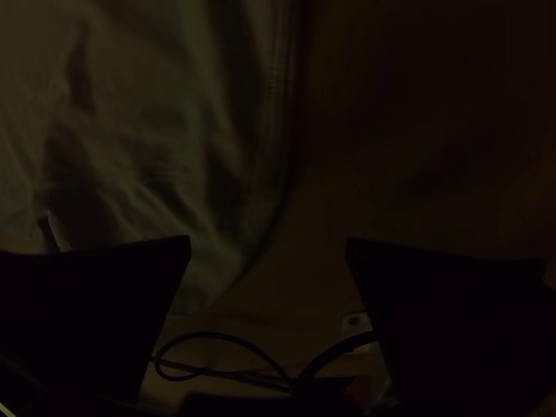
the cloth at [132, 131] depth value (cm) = 12.6
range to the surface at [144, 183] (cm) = 14.1
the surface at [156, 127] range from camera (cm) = 12.4
